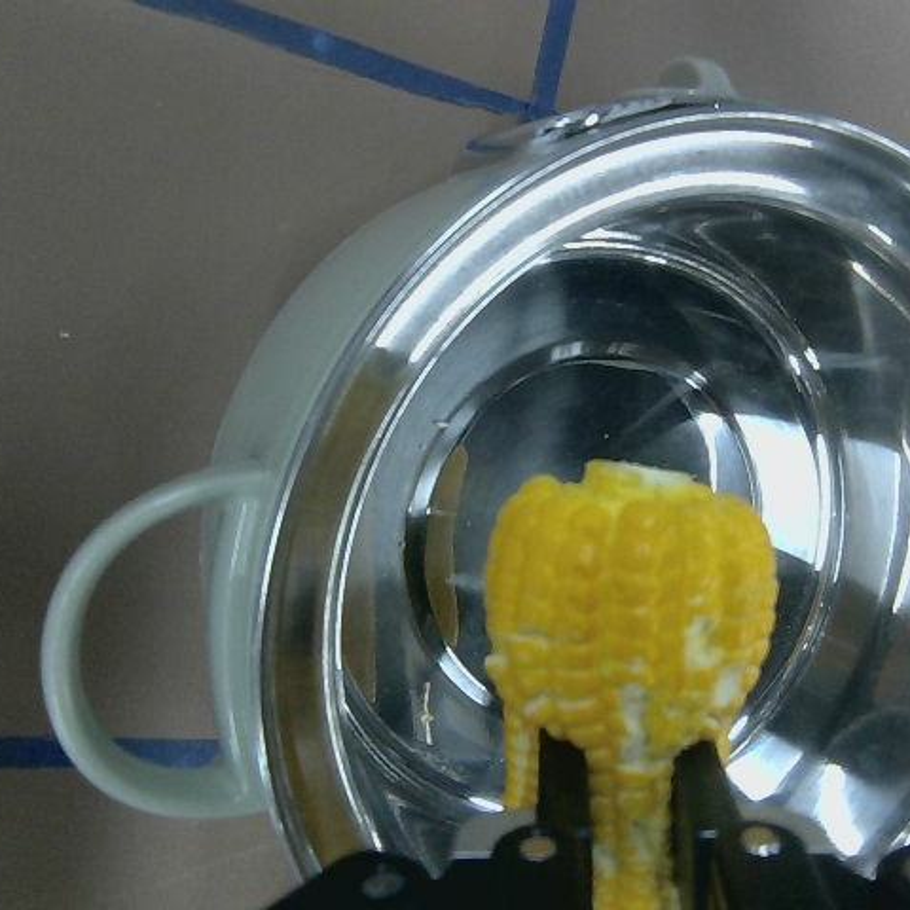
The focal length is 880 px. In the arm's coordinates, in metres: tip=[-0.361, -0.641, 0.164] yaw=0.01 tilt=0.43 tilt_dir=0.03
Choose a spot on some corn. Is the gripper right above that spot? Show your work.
Corn: pixel (630, 577)
Going straight down, the gripper lands at: (621, 773)
Error right in the image ≈ -0.004 m
Error up in the image ≈ 0.039 m
Image right, in the arm's axes = (cos(yaw), sin(yaw)) = (cos(0.01), sin(0.01)) = (1.000, 0.010)
Image up, in the arm's axes = (-sin(yaw), cos(yaw)) = (-0.010, 1.000)
Move = error right × image right + error up × image up = -0.004 × (1.000, 0.010) + 0.039 × (-0.010, 1.000) = (-0.004, 0.039) m
Goal = tip + move = (-0.361, -0.641) + (-0.004, 0.039) = (-0.365, -0.602) m
Length of the move = √((-0.004)² + 0.039²) = 0.039 m
Lined up (within 0.02 m)? 0.039 ≥ 0.02, so no
